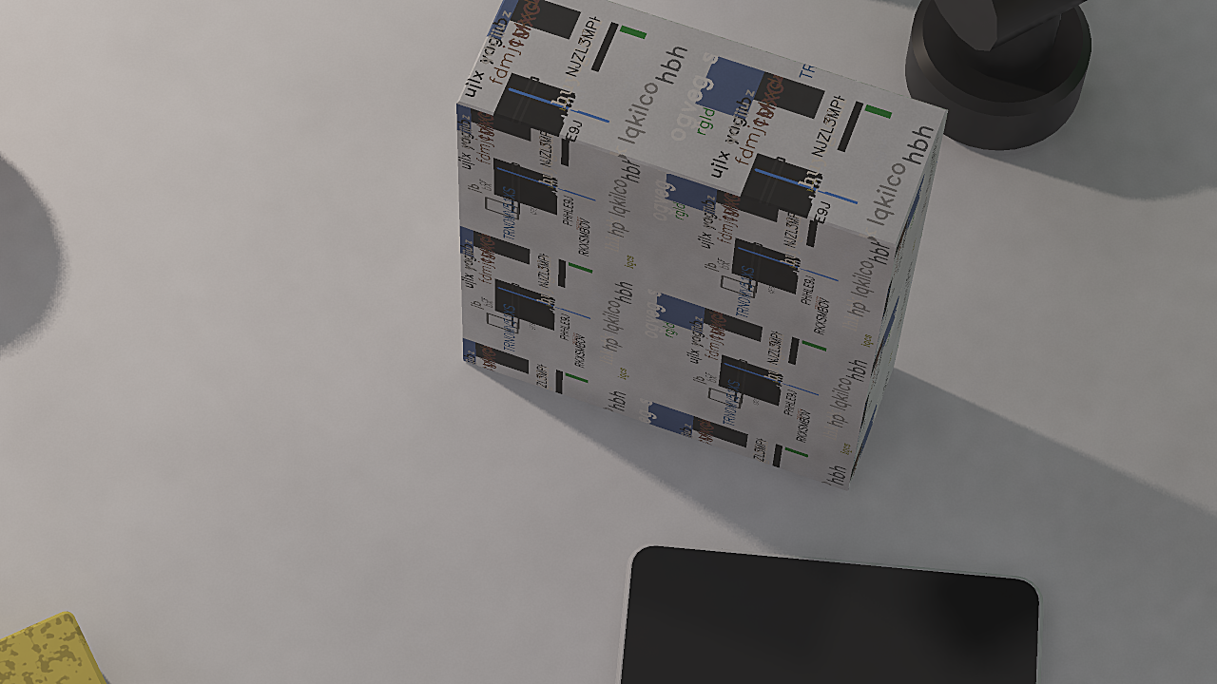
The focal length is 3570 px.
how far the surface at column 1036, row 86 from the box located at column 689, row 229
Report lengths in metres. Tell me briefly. 0.24 m
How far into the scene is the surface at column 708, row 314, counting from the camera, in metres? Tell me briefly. Around 1.30 m.
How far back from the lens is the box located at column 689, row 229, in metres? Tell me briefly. 1.25 m or so.
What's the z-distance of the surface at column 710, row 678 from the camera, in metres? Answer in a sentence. The camera is 1.34 m from the surface at column 710, row 678.
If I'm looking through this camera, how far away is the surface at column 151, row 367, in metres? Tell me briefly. 1.40 m or so.
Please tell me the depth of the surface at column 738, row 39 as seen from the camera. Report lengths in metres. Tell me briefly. Approximately 1.48 m.
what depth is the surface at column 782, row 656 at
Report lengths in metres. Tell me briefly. About 1.34 m.
